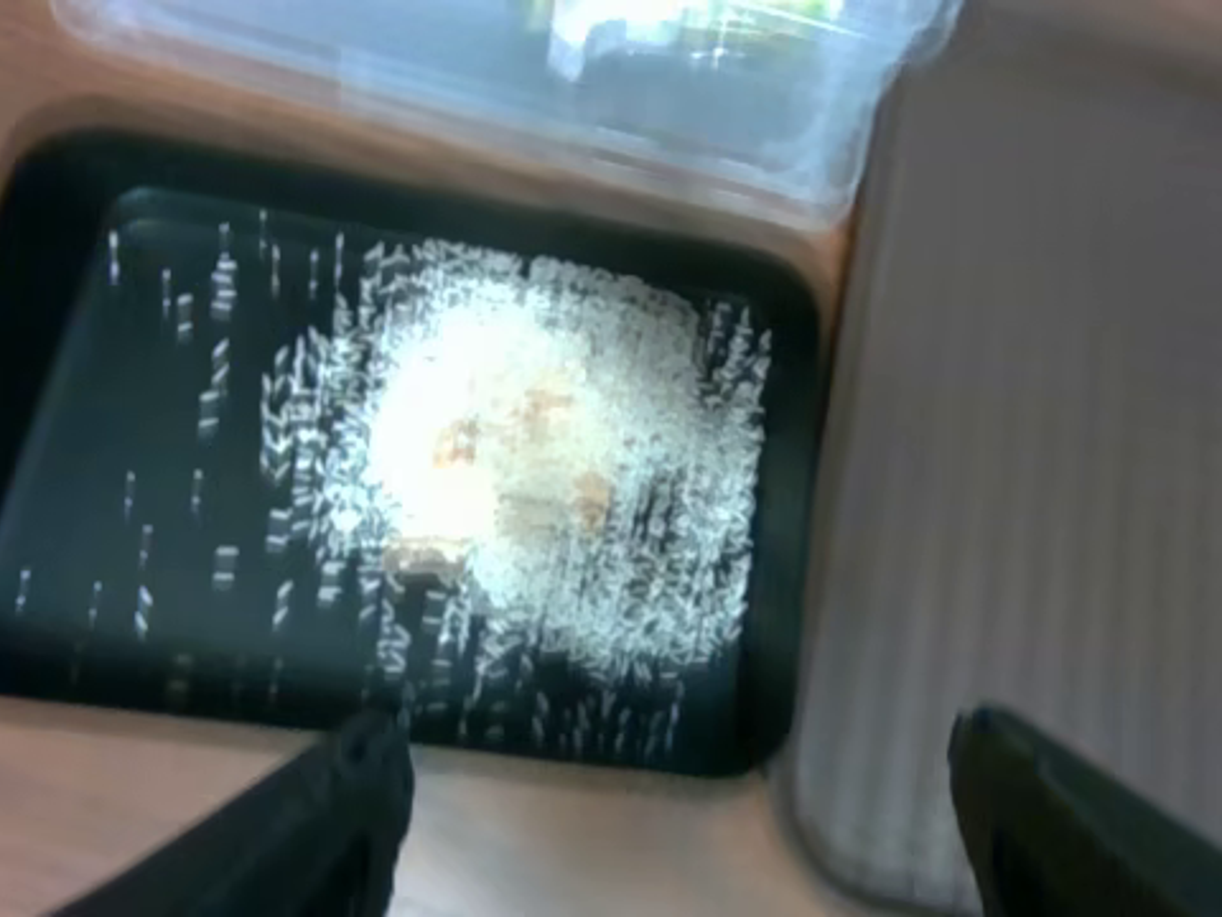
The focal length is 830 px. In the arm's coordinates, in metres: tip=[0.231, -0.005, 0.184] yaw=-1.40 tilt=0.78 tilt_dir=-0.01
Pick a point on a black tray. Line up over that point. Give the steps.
Black tray: at (59, 385)
Going straight down, the gripper lands at: (566, 730)
Error right in the picture ≈ -0.177 m
Error up in the picture ≈ 0.108 m
Picture right, in the arm's axes = (cos(yaw), sin(yaw)) = (cos(-1.40), sin(-1.40)) = (0.170, -0.985)
Picture up, in the arm's axes = (-sin(yaw), cos(yaw)) = (0.985, 0.170)
Move = error right × picture right + error up × picture up = -0.177 × (0.170, -0.985) + 0.108 × (0.985, 0.170) = (0.076, 0.193) m
Target = tip + move = (0.231, -0.005) + (0.076, 0.193) = (0.307, 0.188) m
Distance to move = √(0.076² + 0.193²) = 0.207 m
Lined up to begin with (within 0.02 m)? 0.207 ≥ 0.02, so no
